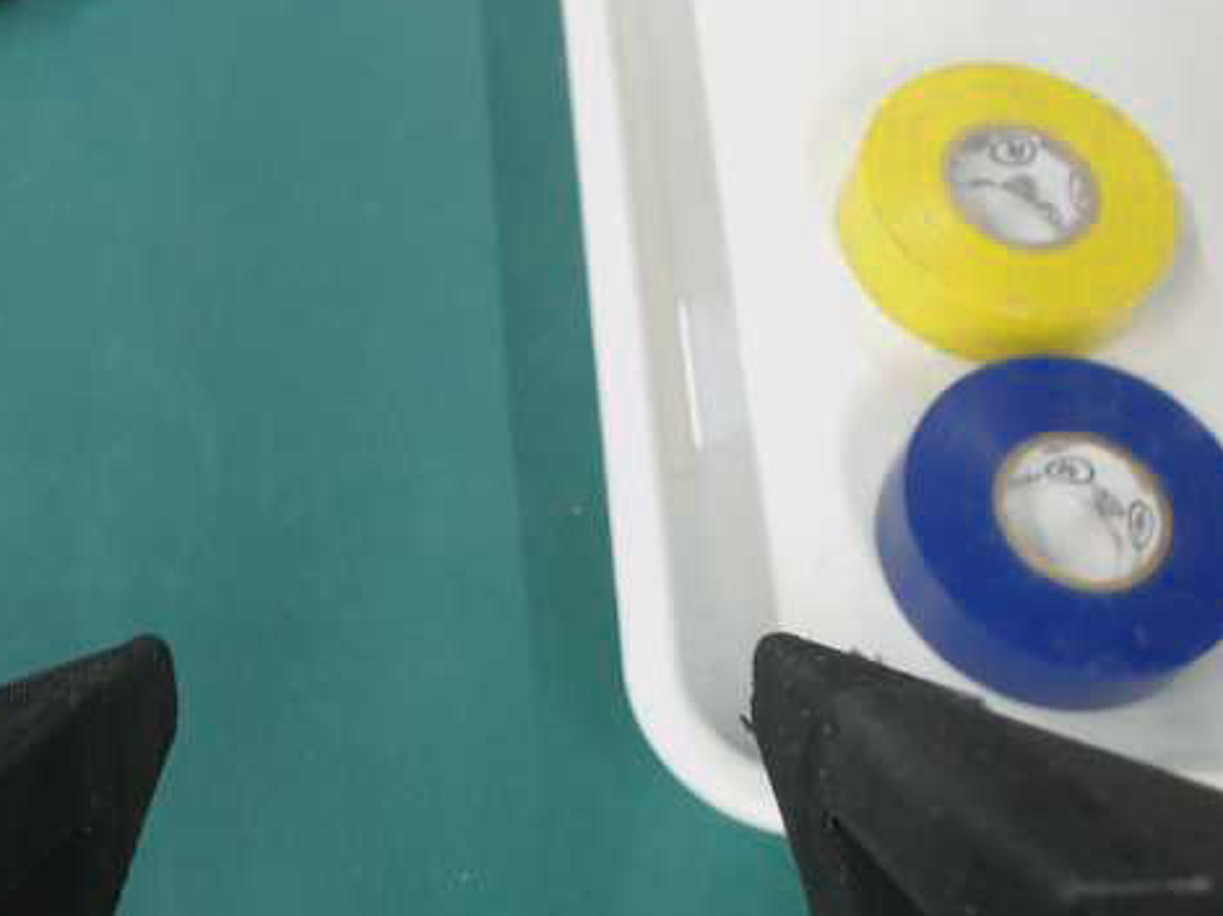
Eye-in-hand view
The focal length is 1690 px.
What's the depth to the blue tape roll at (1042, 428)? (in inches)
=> Looks like 13.7 inches.
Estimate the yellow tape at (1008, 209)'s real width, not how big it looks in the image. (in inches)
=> Somewhere near 2.8 inches.
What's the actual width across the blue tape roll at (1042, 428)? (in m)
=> About 0.072 metres across.
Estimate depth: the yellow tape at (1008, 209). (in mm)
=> Somewhere near 381 millimetres.
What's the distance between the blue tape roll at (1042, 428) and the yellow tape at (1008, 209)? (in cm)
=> ~6.2 centimetres
